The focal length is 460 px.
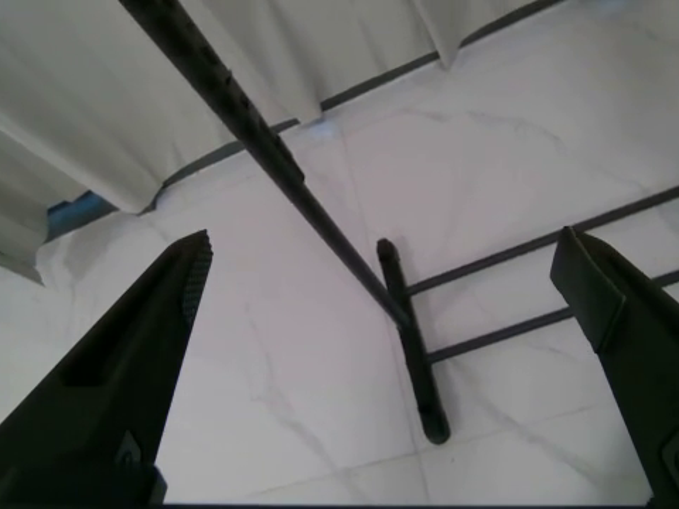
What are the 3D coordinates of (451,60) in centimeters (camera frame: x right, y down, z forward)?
(27.9, -48.1, 112.8)

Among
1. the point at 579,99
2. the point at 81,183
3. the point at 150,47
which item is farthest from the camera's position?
the point at 81,183

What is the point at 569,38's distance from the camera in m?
1.033

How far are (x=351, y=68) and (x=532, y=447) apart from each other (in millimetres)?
958

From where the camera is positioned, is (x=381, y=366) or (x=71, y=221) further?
(x=71, y=221)

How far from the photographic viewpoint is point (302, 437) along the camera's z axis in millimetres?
836

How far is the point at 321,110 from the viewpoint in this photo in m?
1.236

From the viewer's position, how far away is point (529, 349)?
0.752 metres

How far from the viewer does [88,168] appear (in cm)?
119.9

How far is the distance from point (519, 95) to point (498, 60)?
133 mm

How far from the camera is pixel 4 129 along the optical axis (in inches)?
40.88

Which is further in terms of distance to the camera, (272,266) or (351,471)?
(272,266)

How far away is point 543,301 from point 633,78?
52.7cm

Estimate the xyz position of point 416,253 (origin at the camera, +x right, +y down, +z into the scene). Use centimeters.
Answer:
(15.7, -0.1, 92.8)

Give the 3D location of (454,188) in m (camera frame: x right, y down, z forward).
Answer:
(0.244, -0.138, 0.965)

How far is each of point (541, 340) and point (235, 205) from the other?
0.806m

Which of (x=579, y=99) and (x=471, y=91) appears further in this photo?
(x=471, y=91)

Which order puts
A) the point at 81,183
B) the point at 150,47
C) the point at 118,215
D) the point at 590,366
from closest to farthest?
the point at 590,366 < the point at 150,47 < the point at 81,183 < the point at 118,215

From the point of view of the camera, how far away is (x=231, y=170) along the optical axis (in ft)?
4.212

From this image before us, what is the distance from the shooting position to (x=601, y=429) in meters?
0.658

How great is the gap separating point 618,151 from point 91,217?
141.8cm

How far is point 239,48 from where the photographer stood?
3.473 ft

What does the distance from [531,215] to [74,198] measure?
4.252ft
